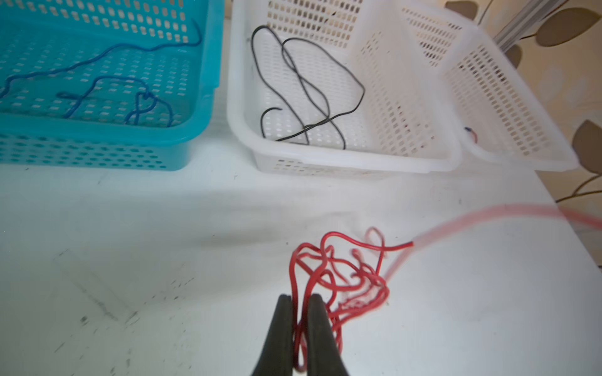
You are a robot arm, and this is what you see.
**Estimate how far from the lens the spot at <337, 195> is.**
11.7 inches

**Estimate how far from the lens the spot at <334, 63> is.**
16.2 inches

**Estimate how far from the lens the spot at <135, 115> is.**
10.0 inches

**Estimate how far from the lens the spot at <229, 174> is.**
10.4 inches

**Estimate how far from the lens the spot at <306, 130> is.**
12.3 inches

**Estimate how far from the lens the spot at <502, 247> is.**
13.8 inches

